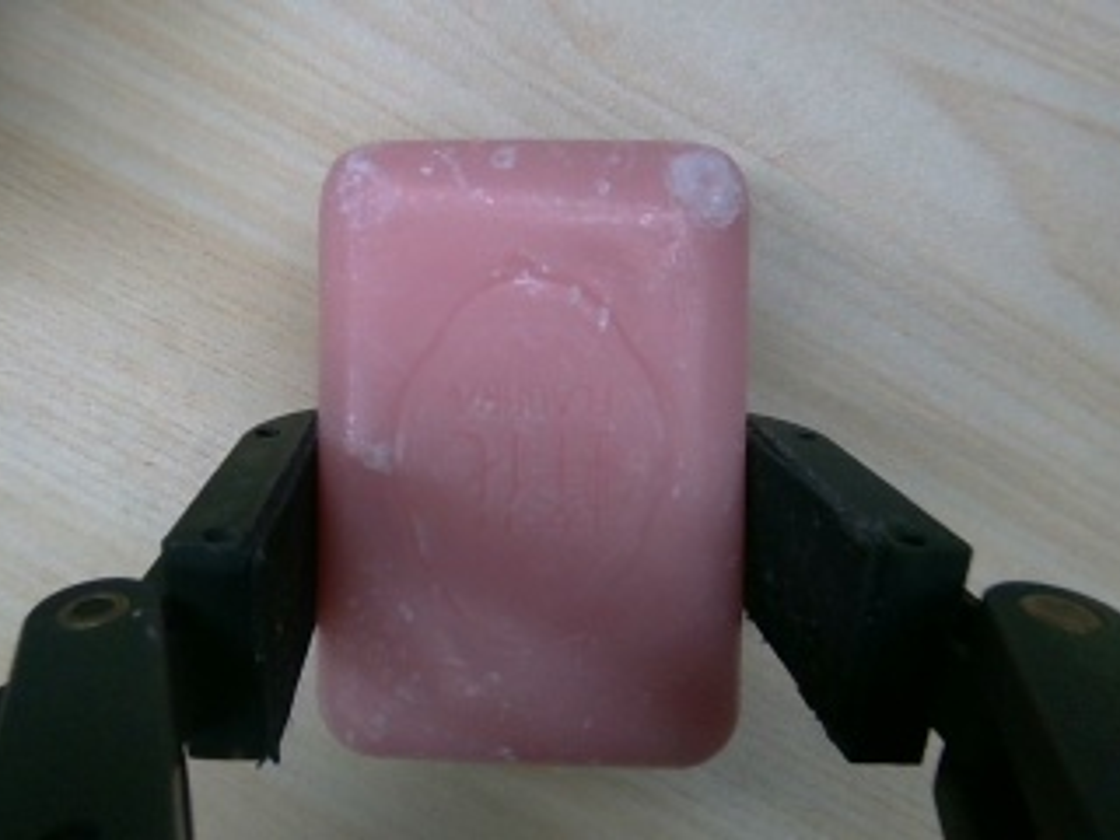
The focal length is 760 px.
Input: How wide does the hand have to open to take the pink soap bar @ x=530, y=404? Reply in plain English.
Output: Looks like 4.7 centimeters.
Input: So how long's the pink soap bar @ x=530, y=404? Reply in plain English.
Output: Roughly 6.9 centimeters.
